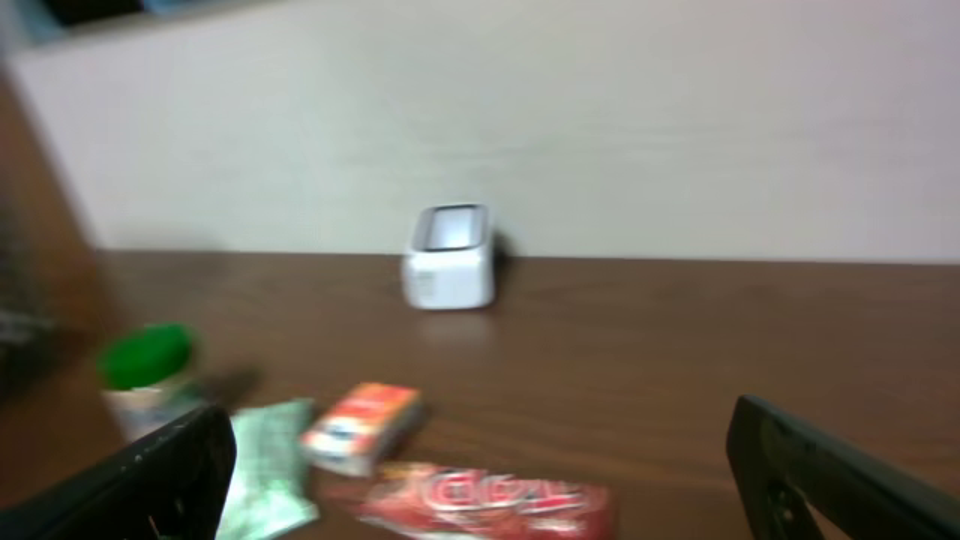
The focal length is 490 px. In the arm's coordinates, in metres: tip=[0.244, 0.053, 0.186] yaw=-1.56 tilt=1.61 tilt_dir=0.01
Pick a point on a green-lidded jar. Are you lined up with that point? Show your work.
Green-lidded jar: at (144, 365)
Spot straight below the gripper: below the image
Gap right in the image ~ -0.267 m
Gap up in the image ~ 0.227 m
Image right, in the arm's axes = (cos(yaw), sin(yaw)) = (cos(-1.56), sin(-1.56)) = (0.011, -1.000)
Image up, in the arm's axes = (-sin(yaw), cos(yaw)) = (1.000, 0.011)
Move = gap right * image right + gap up * image up = -0.267 * (0.011, -1.000) + 0.227 * (1.000, 0.011) = (0.224, 0.269) m
Target = tip + move = (0.244, 0.053) + (0.224, 0.269) = (0.468, 0.322) m
Length of the move = sqrt(0.224**2 + 0.269**2) = 0.350 m
Lined up (within 0.02 m)? 0.350 >= 0.02, so no
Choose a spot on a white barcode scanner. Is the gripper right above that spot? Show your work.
White barcode scanner: at (447, 261)
Spot straight below the gripper: below the image
Gap right in the image ~ -0.052 m
Gap up in the image ~ 0.402 m
Image right, in the arm's axes = (cos(yaw), sin(yaw)) = (cos(-1.56), sin(-1.56)) = (0.011, -1.000)
Image up, in the arm's axes = (-sin(yaw), cos(yaw)) = (1.000, 0.011)
Move = gap right * image right + gap up * image up = -0.052 * (0.011, -1.000) + 0.402 * (1.000, 0.011) = (0.401, 0.056) m
Target = tip + move = (0.244, 0.053) + (0.401, 0.056) = (0.645, 0.109) m
Length of the move = sqrt(0.401**2 + 0.056**2) = 0.405 m
Lined up (within 0.02 m)? 0.405 >= 0.02, so no
